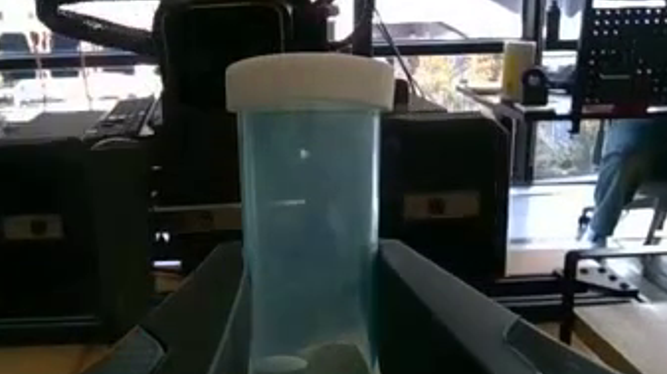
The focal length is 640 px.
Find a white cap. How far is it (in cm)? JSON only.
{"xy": [301, 80], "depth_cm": 9.2}
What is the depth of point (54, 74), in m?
3.469
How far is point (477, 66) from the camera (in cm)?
353.4
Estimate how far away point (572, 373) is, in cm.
6.4
